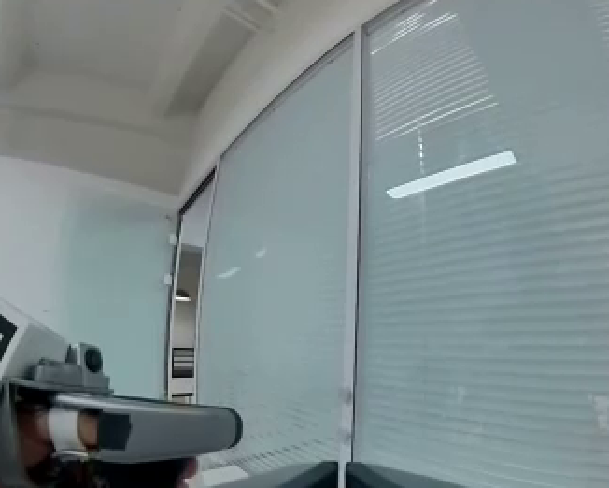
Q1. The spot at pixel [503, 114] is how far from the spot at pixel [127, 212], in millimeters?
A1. 2598 millimeters.

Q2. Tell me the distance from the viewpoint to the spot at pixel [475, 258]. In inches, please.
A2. 18 inches.

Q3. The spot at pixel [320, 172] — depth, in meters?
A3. 0.93 meters.

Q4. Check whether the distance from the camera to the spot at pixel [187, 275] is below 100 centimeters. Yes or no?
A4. No.

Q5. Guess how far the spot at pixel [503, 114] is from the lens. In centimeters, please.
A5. 50 centimeters.

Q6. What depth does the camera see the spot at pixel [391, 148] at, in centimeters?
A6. 71 centimeters.

